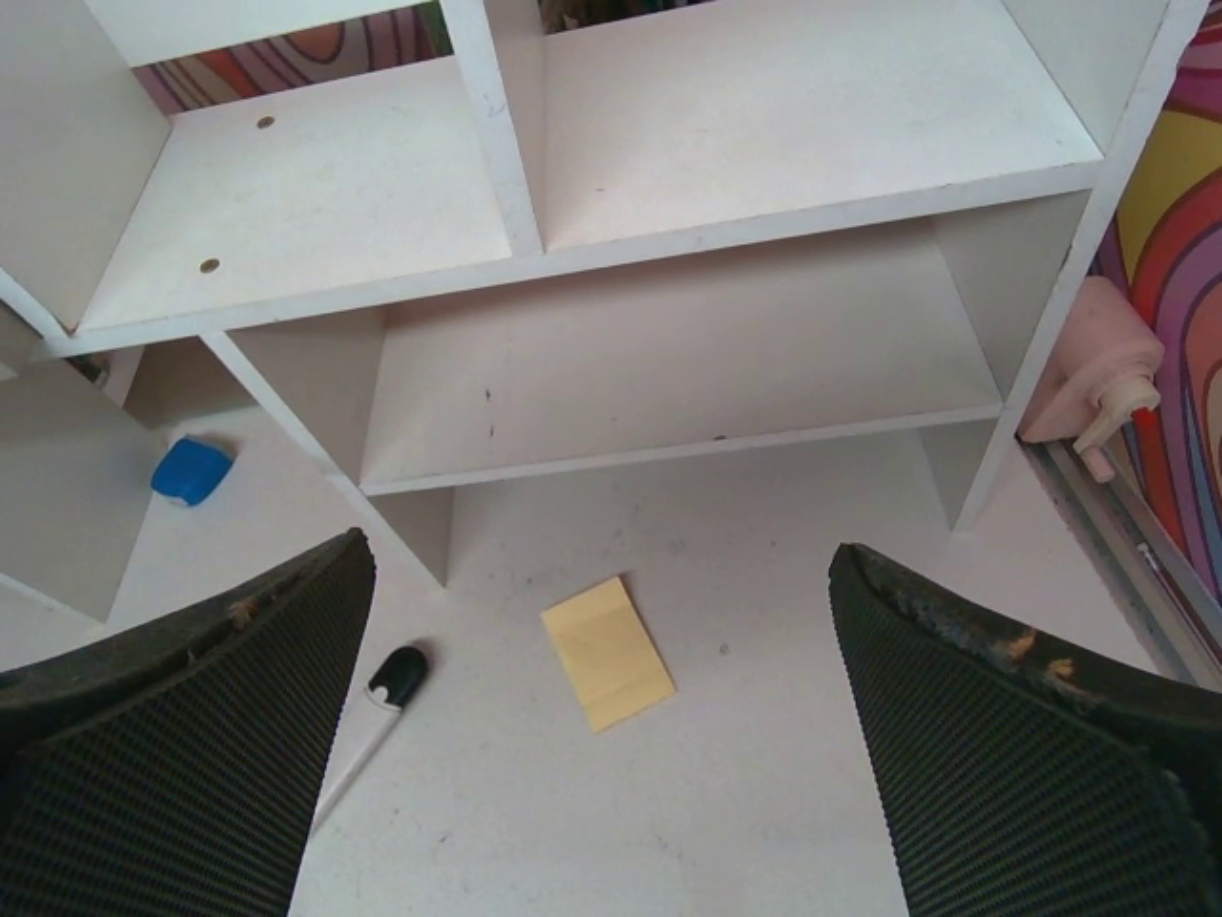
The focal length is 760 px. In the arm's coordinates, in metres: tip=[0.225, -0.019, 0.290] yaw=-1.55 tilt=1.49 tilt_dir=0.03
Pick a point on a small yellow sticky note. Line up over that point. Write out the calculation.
Small yellow sticky note: at (604, 648)
Going straight down, the gripper lands at: (710, 820)
Gap right in the picture: about -0.054 m
Gap up in the picture: about 0.091 m
Picture right, in the arm's axes = (cos(yaw), sin(yaw)) = (cos(-1.55), sin(-1.55)) = (0.021, -1.000)
Picture up, in the arm's axes = (-sin(yaw), cos(yaw)) = (1.000, 0.021)
Move = gap right * picture right + gap up * picture up = -0.054 * (0.021, -1.000) + 0.091 * (1.000, 0.021) = (0.090, 0.056) m
Goal = tip + move = (0.225, -0.019) + (0.090, 0.056) = (0.315, 0.037) m
Length of the move = sqrt(0.090^2 + 0.056^2) = 0.106 m
Lined up to begin with (within 0.02 m)? 0.106 >= 0.02, so no
